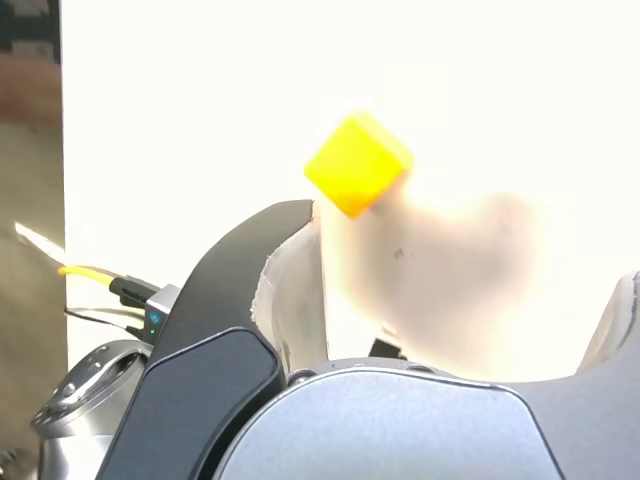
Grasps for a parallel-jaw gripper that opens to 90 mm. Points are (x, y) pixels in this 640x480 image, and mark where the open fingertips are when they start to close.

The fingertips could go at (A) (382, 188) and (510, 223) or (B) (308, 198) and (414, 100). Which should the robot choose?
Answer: B

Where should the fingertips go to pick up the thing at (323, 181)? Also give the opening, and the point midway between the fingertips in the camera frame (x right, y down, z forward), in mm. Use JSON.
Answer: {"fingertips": [[323, 121], [401, 196]], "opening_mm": 63, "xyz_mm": [26, -47, 227]}

